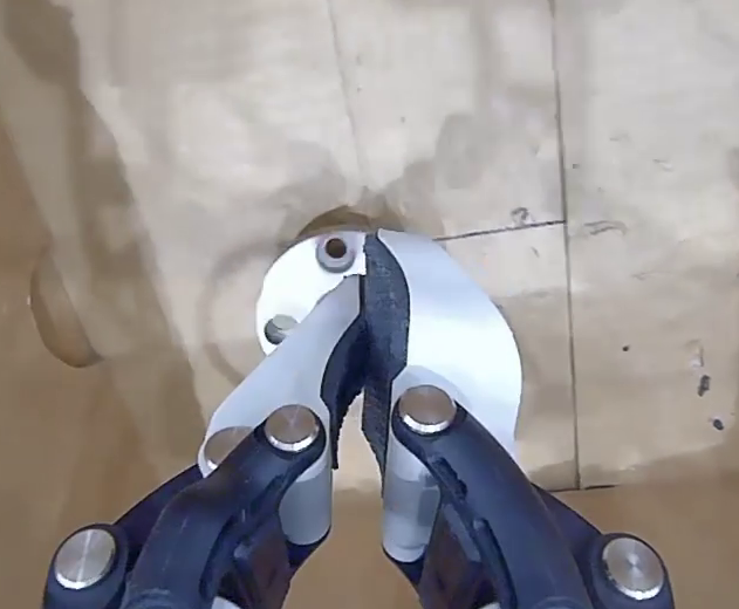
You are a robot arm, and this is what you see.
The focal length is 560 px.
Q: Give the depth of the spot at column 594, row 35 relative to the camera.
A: 5.8 inches
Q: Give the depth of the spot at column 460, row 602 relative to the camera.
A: 3.1 inches
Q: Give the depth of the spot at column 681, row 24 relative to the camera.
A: 5.6 inches
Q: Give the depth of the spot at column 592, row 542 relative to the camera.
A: 2.9 inches
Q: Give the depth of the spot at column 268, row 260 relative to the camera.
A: 7.5 inches
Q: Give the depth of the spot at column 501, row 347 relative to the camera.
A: 4.0 inches
